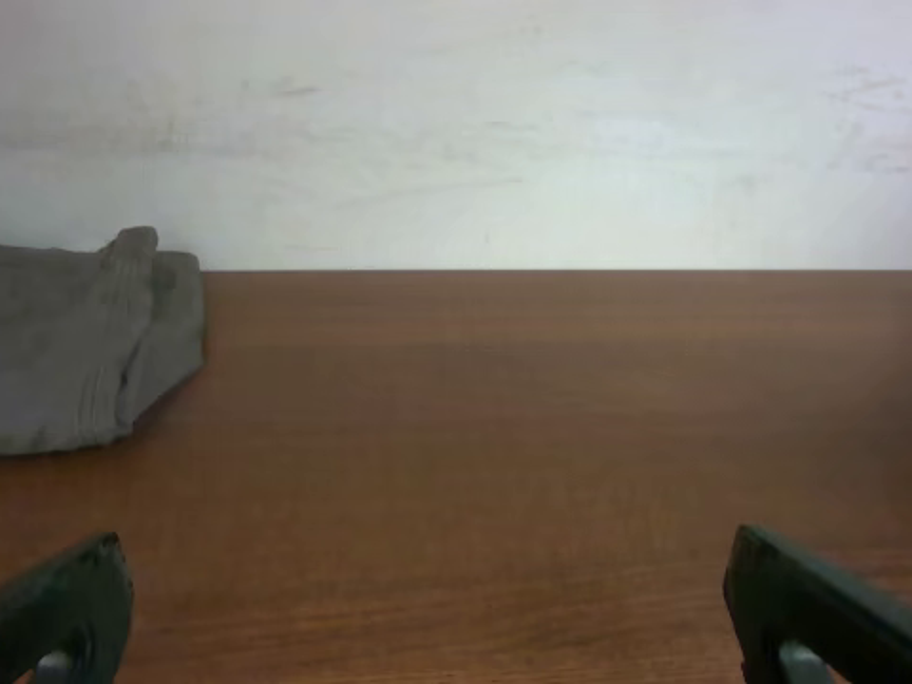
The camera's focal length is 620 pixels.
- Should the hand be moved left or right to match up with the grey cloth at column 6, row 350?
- left
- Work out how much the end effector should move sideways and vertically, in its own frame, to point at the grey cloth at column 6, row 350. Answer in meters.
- left 0.29 meters, down 0.11 meters
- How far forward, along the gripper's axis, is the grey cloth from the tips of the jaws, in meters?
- 0.30 meters
